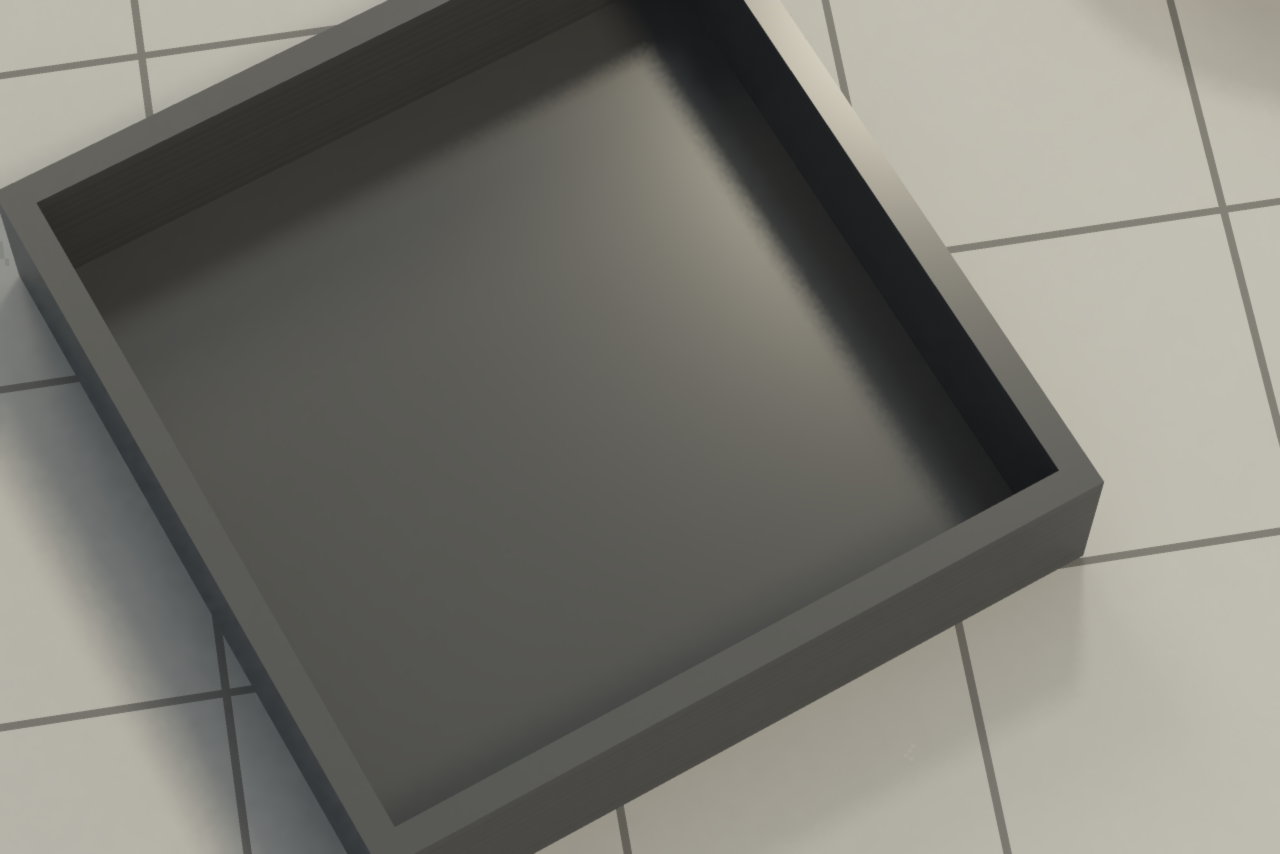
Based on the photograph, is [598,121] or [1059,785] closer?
[1059,785]

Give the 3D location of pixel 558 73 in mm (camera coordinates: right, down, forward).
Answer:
(-13, -57, 643)

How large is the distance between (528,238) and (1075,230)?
3.42 inches

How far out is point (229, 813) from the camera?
595 millimetres

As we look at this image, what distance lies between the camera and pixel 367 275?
2.061 feet

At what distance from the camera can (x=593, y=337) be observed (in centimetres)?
62.4

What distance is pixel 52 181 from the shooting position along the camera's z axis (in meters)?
0.606

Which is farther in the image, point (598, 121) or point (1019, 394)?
point (598, 121)

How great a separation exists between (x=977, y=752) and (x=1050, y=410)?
0.174 feet

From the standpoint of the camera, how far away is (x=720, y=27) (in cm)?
63.8

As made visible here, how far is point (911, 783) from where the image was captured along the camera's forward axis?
598 millimetres

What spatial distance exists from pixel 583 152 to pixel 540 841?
0.115 m

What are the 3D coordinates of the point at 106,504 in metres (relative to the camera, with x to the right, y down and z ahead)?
(-0.082, 0.012, 0.615)

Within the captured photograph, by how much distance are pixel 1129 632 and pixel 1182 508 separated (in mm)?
22

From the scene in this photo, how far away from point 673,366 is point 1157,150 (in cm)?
8.8

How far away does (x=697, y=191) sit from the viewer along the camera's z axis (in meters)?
0.635

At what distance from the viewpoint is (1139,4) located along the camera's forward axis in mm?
653

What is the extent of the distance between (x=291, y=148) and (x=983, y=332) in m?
0.116

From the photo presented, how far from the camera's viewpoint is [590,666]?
602mm

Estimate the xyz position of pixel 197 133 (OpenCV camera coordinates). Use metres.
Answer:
(-0.068, -0.045, 0.612)
